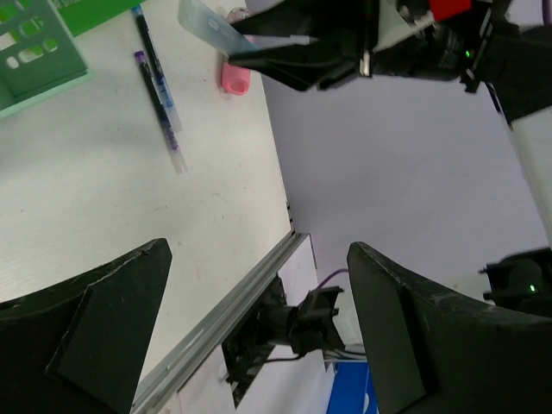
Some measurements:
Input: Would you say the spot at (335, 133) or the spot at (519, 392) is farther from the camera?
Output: the spot at (335, 133)
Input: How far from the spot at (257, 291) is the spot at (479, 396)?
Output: 518 mm
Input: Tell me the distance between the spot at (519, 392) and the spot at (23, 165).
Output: 314 mm
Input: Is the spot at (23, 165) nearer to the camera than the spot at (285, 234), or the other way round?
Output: the spot at (23, 165)
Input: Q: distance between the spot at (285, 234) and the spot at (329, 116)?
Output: 257 mm
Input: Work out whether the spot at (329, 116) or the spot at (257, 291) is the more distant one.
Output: the spot at (329, 116)
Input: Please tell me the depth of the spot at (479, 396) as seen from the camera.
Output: 61 mm
